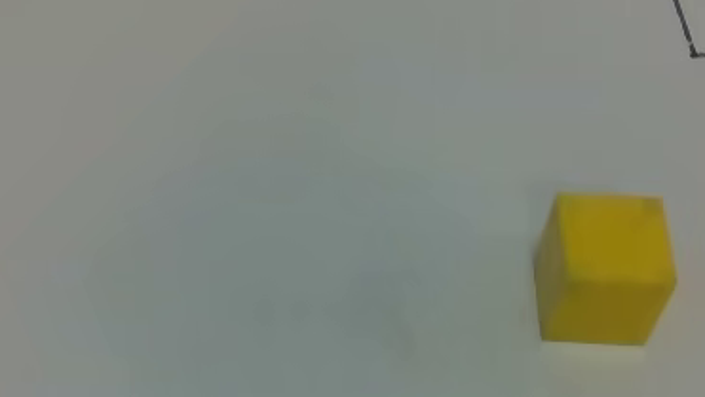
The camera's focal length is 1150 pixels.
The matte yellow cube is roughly 5.3 cm across.
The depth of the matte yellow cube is 39.2 cm.
